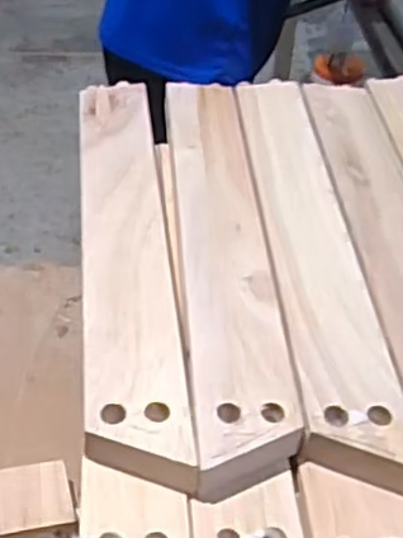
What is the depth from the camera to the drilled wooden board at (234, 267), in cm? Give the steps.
Opposite edges: (218, 87), (252, 484)
Physical span parallel to the image plane ≈ 21.5 cm
Span in pixels = √((252 − 218)² + (484 − 87)²) = 398 px
Focal length ≈ 750 px
Distance = focal length × physical span / span in pixels = 750 × 21.5 / 398 = 40.5 cm
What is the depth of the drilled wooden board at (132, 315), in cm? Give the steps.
Opposite edges: (106, 87), (151, 481)
Physical span parallel to the image plane ≈ 20.9 cm
Span in pixels = √((151 − 106)² + (481 − 87)²) = 397 px
Distance = focal length × physical span / span in pixels = 750 × 20.9 / 397 = 39.5 cm
